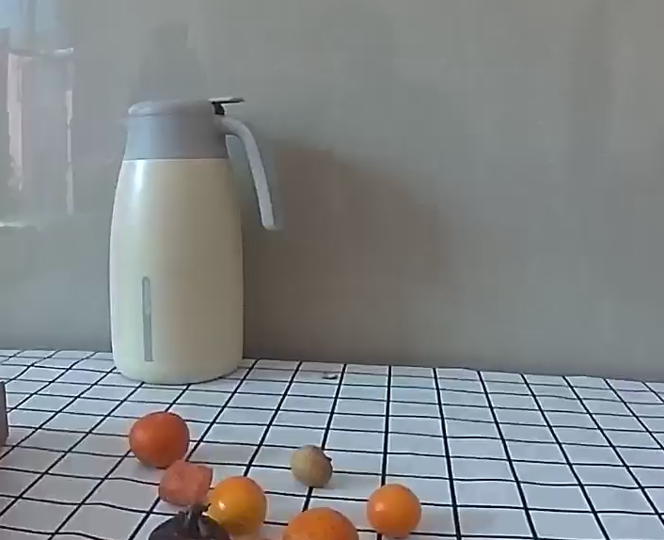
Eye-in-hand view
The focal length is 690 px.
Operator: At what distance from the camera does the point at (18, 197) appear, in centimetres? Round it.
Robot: 80
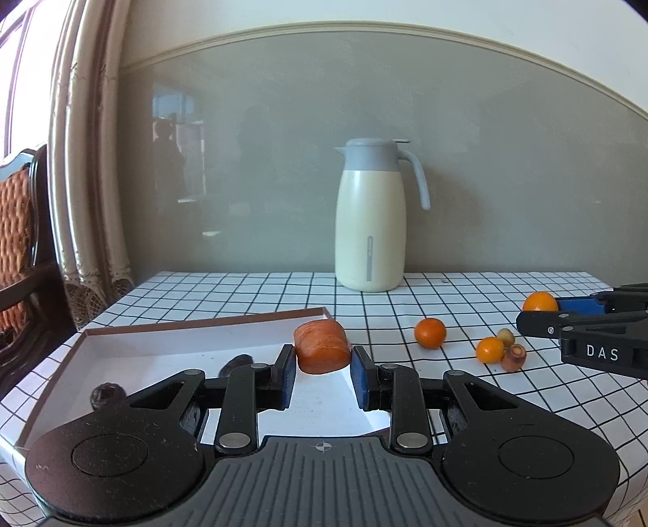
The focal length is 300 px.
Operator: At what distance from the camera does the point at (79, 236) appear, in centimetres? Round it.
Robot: 53
